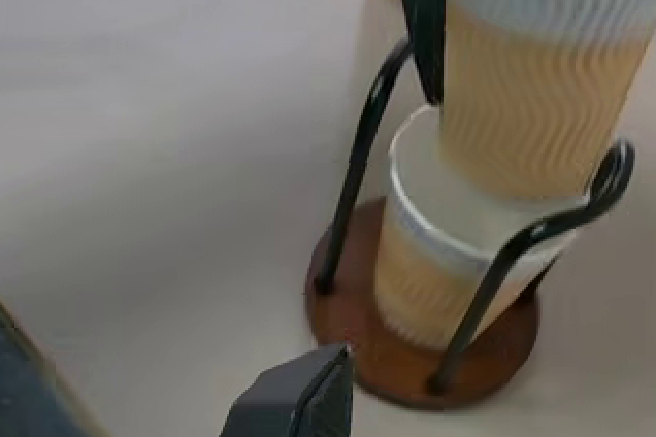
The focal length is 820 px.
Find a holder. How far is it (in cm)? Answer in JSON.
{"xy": [405, 374], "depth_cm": 34.0}
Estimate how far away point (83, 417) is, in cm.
30.6
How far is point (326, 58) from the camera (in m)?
0.424
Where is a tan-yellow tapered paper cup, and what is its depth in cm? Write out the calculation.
Position in the image: (551, 25)
Opposite edges: (448, 26), (652, 30)
Size in the image = √((652 - 448)² + (30 - 26)²) = 204 px
Actual size ≈ 5.8 cm
Depth = focal length · actual size / size in the image = 820 · 5.8 / 204 = 23.3 cm
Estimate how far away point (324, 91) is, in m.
0.412
